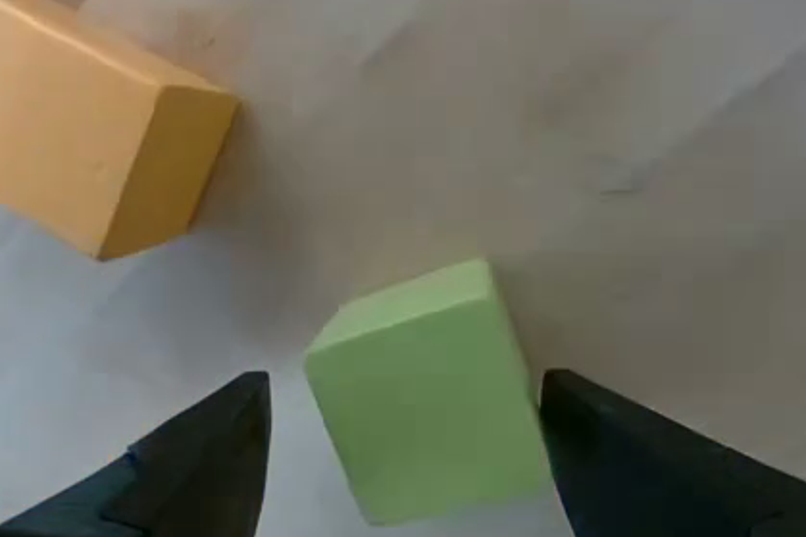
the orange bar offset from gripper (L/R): Left by 0.062 m.
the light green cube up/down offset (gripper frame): Up by 0.012 m.
